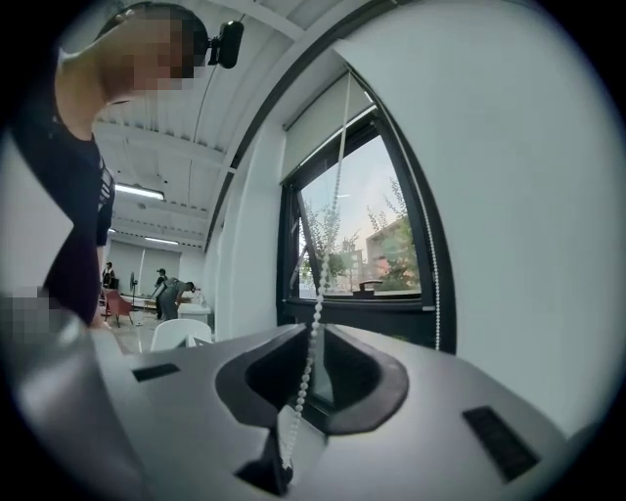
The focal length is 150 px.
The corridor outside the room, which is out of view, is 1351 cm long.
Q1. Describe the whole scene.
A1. A gripper is held near a dark-framed window, with a beaded cord hanging down in front of it. A person in a dark shirt stands close by on the left, and other people are farther back in a white room with ceiling lights. Trees and a building can be seen outside.

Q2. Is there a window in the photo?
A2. Yes, there is a window with a dark frame.

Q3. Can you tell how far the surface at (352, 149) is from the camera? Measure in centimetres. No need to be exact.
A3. 67

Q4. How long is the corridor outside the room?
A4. 1351 cm

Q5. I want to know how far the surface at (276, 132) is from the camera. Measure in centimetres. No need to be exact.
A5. 103

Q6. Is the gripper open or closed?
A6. It looks partly open.

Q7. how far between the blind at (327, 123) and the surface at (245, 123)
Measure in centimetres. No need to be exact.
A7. 104

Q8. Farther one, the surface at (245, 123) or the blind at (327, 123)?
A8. surface at (245, 123)

